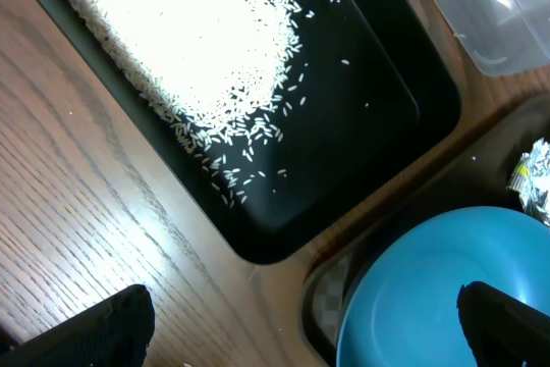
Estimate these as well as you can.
How far must I translate sideways so my jaws align with the black tray near 349,144? Tell me briefly.
Close to 3.5 cm right.
Still short of the black tray near 349,144 after the jaws advance 30 cm straight ahead? Yes or no?
No
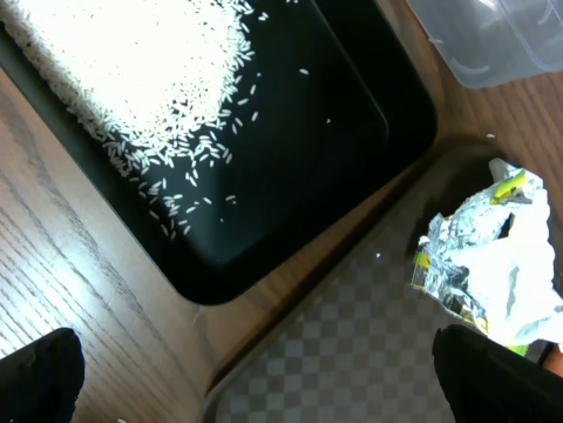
How far must I translate sideways so my jaws align with the black tray near 312,165? Tell me briefly.
Close to 3.8 cm right.
Still short of the silvery-white wrapper near 489,272 after the jaws advance 9.8 cm straight ahead? Yes or no?
Yes
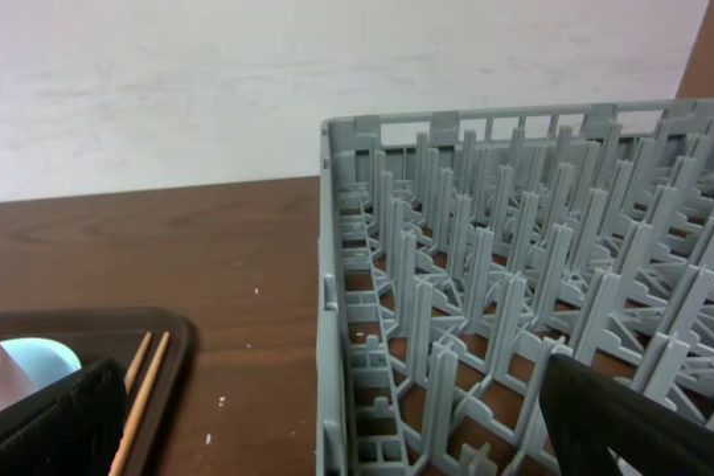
How far must I translate sideways so my jaws align with the light-blue cup near 45,358? Tell me briefly.
Close to 17.9 cm left.
Still short of the light-blue cup near 45,358 after the jaws advance 6.2 cm straight ahead? Yes or no?
Yes
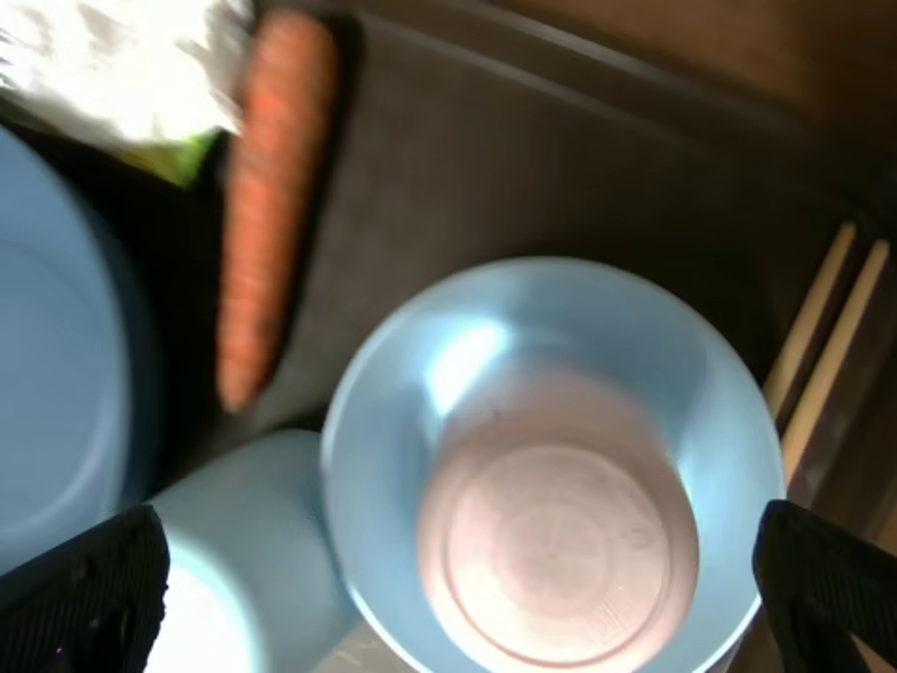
How far must I translate sideways so my jaws align with the light-blue cup near 570,311? Tell me briefly.
Close to 3.2 cm right.
Still short of the silvery-white wrapper near 118,68 after the jaws advance 8 cm straight ahead? Yes or no?
Yes
